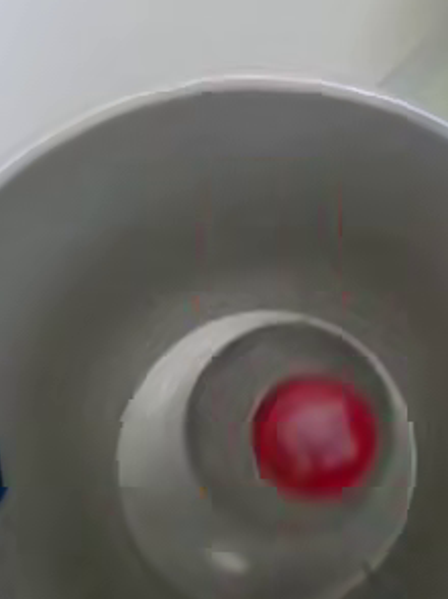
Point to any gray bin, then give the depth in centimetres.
(23, 288), 26.7 cm
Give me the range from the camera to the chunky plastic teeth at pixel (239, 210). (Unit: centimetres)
no chunky plastic teeth in this image
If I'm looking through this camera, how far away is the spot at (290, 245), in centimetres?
33.3 cm
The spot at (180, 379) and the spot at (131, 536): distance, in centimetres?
7.6 cm
